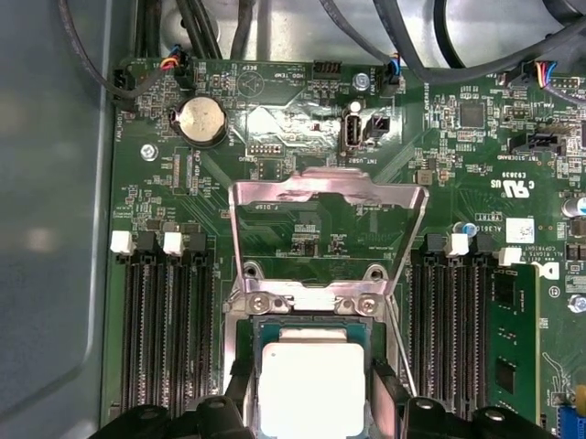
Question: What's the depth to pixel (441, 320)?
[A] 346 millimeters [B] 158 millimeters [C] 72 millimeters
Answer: B

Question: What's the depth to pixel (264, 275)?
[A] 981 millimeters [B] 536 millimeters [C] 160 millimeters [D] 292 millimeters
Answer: C

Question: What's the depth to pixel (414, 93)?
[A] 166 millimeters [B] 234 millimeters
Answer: A

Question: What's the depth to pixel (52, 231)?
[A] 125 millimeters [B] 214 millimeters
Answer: A

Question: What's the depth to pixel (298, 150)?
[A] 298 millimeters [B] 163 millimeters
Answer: B

